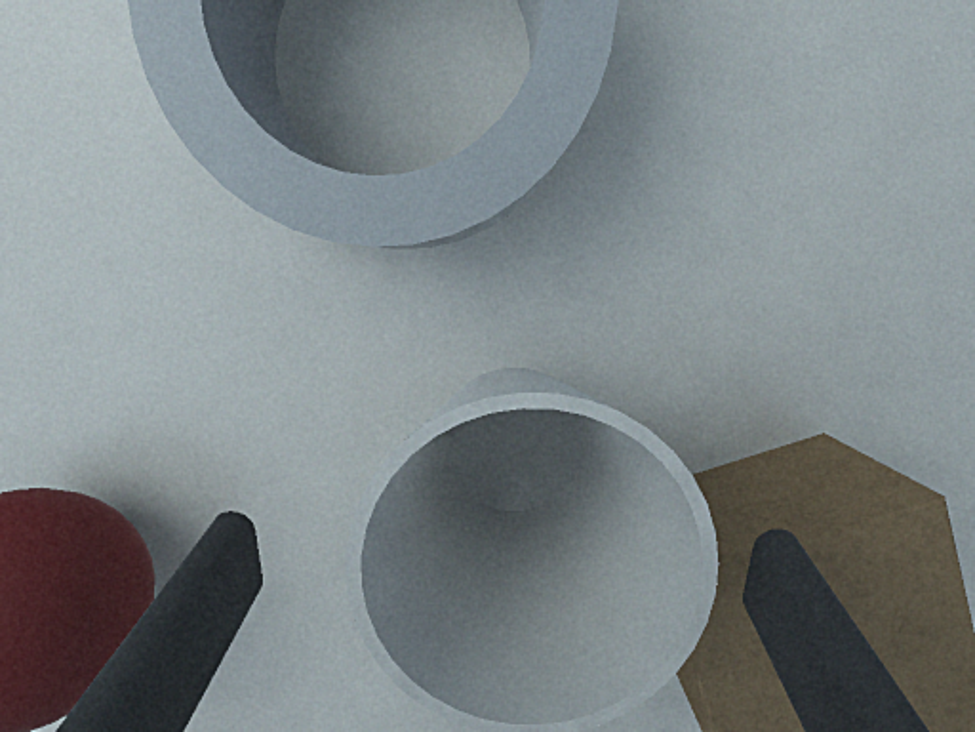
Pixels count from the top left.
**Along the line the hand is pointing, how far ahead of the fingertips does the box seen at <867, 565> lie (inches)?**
0.5 in

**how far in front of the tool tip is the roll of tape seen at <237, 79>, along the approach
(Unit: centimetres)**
4.9 cm

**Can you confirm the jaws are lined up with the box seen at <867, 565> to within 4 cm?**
Nope

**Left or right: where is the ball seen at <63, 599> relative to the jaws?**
Left

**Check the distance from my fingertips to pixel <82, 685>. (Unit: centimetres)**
12.2 cm

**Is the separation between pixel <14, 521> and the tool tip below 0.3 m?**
Yep

